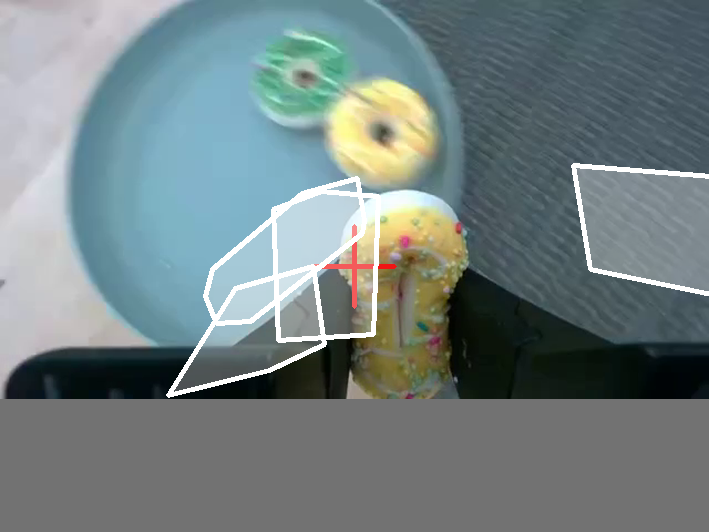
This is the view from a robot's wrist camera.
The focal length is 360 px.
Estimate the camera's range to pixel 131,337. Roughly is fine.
19 cm

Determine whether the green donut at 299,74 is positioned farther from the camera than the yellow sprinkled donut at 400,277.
yes

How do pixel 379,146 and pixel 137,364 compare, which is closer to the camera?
pixel 137,364

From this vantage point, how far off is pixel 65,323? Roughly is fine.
19 cm

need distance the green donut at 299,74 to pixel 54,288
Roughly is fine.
18 cm

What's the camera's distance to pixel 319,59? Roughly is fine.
19 cm

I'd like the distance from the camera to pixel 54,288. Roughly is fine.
20 cm

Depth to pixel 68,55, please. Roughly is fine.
22 cm

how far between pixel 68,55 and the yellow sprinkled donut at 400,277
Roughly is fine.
26 cm

